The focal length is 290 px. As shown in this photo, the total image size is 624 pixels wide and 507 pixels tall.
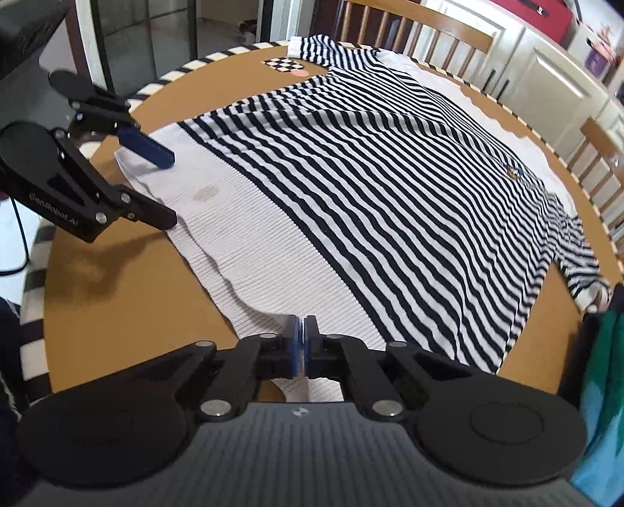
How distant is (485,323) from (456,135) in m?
0.256

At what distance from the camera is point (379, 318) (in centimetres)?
19.1

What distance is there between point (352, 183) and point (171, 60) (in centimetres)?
217.8

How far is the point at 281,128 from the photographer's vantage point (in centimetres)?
27.4

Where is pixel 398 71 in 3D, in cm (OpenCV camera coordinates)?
(15.5, -32.9, 40.8)

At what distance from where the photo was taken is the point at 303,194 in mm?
231

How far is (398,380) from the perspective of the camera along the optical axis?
78 millimetres

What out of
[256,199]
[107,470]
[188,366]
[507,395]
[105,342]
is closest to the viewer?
[107,470]

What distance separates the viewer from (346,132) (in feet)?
0.939

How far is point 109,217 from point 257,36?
2.648 metres

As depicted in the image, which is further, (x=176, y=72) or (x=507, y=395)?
(x=176, y=72)

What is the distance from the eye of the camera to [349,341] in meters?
0.101

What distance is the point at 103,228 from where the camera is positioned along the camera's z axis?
13.5 cm

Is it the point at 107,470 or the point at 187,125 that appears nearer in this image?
the point at 107,470

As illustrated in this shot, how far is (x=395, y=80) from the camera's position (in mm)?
387

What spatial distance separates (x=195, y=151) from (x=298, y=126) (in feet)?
0.348

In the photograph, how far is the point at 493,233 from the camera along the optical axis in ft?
0.834

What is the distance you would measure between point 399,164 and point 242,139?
0.158 metres

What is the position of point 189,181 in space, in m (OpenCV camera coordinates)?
(-0.099, -0.067, 0.223)

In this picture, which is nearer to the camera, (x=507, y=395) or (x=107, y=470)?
(x=107, y=470)

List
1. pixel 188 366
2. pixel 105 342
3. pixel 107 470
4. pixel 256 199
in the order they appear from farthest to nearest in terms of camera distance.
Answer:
pixel 256 199 > pixel 105 342 > pixel 188 366 > pixel 107 470

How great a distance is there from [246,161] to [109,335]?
0.588 ft

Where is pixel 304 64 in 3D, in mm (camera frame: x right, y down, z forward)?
(-7, -306, 379)
